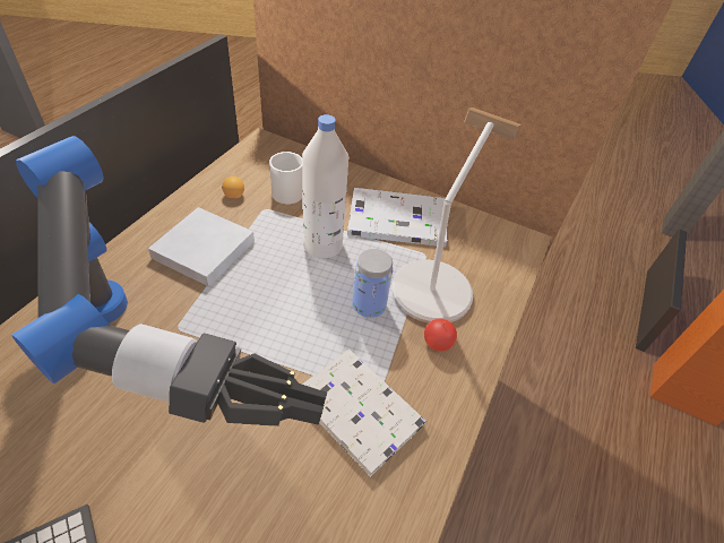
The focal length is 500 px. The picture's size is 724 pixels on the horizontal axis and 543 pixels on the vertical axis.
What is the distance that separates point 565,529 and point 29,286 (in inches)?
58.45

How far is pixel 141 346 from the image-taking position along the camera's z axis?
52.6cm

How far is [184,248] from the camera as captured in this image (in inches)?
40.87

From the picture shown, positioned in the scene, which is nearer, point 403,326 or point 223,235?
point 403,326

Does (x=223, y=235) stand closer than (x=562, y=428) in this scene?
Yes

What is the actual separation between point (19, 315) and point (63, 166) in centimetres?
45.0

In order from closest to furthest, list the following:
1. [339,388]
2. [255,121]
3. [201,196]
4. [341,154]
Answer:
[339,388] → [341,154] → [201,196] → [255,121]

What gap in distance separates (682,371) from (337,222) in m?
1.271

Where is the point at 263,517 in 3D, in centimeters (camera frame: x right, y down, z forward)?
(-14.4, 35.8, 73.0)

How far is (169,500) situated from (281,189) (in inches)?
27.36

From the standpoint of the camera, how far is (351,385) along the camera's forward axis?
867mm

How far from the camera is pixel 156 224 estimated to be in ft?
3.690

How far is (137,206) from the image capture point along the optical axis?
1232 mm

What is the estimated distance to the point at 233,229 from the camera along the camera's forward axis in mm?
1088

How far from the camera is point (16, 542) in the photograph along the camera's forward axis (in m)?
0.670

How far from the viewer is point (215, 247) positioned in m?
1.047

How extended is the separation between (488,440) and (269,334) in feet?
3.080

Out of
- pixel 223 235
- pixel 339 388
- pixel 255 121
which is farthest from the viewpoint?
pixel 255 121

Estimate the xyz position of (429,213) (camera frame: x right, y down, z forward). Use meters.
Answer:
(0.161, -0.139, 1.196)

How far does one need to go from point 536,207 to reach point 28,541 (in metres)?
1.147

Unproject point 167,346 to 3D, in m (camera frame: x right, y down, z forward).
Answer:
(-0.206, 0.080, 0.532)

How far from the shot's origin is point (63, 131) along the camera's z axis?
3.195ft

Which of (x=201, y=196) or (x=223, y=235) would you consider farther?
(x=201, y=196)
